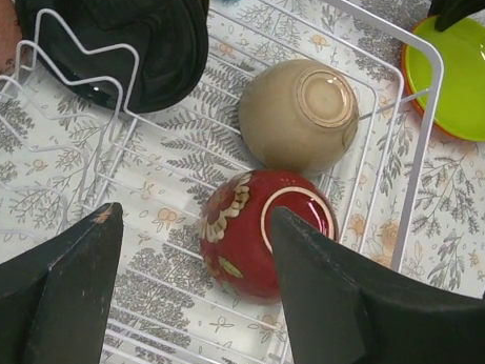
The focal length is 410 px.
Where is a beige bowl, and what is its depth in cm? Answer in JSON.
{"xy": [299, 113], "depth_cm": 33.4}
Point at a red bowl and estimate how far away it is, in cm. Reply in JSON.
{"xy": [234, 224], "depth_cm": 30.5}
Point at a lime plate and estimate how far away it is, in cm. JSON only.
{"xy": [482, 87], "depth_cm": 47.1}
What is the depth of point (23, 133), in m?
0.361
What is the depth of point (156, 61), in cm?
32.4
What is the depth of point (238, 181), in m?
0.331
